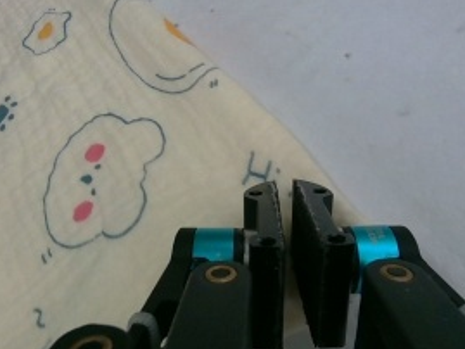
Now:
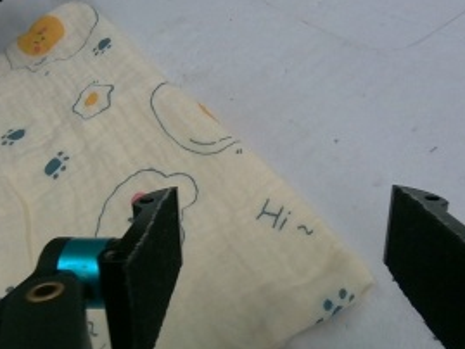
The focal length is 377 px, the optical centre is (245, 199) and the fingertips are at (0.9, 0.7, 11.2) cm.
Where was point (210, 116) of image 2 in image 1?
[180, 38]
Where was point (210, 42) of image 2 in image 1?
out of view
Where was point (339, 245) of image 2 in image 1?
[344, 206]
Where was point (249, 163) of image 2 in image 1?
[227, 99]
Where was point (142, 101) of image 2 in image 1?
[100, 27]
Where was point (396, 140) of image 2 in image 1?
[433, 48]
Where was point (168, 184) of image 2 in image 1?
[129, 131]
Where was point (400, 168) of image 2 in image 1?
[437, 88]
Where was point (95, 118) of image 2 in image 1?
[49, 53]
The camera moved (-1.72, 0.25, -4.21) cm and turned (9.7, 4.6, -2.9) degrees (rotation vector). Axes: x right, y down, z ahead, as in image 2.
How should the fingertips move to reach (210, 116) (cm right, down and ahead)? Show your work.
In image 1: (180, 38)
Lens distortion: small
Without the rotation = (180, 38) rotated by (-9.7, -4.6, 2.9) degrees = (159, 103)
Parallax in x = 159 - 210 = -51 px
Pixels from centre = 159 - 245 = -86 px
Depth = (focal length * move right - pixels from centre * move ahead) / parallax = (377 * (-1.72) - (-86) * (-4.21)) / (-51) = (-648.44 - 362.06) / (-51) = -1010.5 / (-51) = 19.8 cm
Right of the camera = (x - centre x) * depth / focal length = (210 - 245) * 19.8 / 377 = -1.8 cm
Down from the camera = (y - centre y) * depth / focal length = (116 - 199) * 19.8 / 377 = -4.4 cm
From the fingertips = (right, down, depth) - fingertips = (-1.8, -4.4, 19.8) - (0.9, 0.7, 11.2) = (-2.7, -5.1, 8.6) cm
Is that point where the fingertips would close? no
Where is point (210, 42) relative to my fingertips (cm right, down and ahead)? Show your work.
In image 1: out of view, so can't triangulate
Depth ~ 25.7 cm
Right of the camera = (x - centre x) * depth / focal length = (210 - 245) * 25.7 / 377 = -2.4 cm
Down from the camera = (y - centre y) * depth / focal length = (42 - 199) * 25.7 / 377 = -10.7 cm
From the fingertips = (right, down, depth) - fingertips = (-2.4, -10.7, 25.7) - (0.9, 0.7, 11.2) = (-3.3, -11.4, 14.5) cm
Is that point where the fingertips would close? no
